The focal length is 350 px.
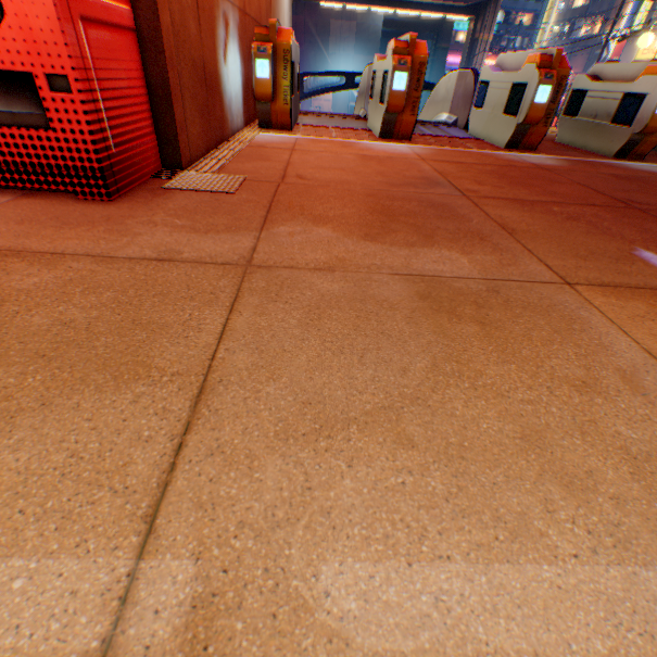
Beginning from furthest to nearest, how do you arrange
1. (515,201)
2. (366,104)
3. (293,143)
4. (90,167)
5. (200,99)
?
(366,104)
(293,143)
(200,99)
(515,201)
(90,167)

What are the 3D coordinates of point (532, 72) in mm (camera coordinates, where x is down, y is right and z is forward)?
(-3445, 2741, 4625)

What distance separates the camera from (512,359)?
1.17 m

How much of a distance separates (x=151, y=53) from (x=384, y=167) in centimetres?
217

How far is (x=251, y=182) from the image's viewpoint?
2.72m

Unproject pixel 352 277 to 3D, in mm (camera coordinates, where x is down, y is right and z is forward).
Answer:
(-231, 107, 1565)

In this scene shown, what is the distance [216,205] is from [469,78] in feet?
23.6

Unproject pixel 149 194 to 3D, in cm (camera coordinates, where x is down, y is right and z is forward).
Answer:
(-89, -119, 230)

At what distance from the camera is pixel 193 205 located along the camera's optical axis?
2188mm

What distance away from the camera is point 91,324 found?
1161mm

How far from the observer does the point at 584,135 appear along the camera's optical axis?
593cm

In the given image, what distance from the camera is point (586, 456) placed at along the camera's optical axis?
0.88 meters

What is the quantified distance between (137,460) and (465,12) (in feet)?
151

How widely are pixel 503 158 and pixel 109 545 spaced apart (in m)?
5.56

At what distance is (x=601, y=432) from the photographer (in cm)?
94

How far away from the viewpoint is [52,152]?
1.97 meters

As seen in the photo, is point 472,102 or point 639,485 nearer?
point 639,485

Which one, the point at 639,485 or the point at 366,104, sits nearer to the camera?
the point at 639,485

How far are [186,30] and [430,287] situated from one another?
2.89 meters

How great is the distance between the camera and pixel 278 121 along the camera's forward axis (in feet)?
16.3

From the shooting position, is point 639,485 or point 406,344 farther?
point 406,344

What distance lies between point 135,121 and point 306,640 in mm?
2895

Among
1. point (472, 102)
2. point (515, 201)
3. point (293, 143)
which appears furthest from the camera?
point (472, 102)
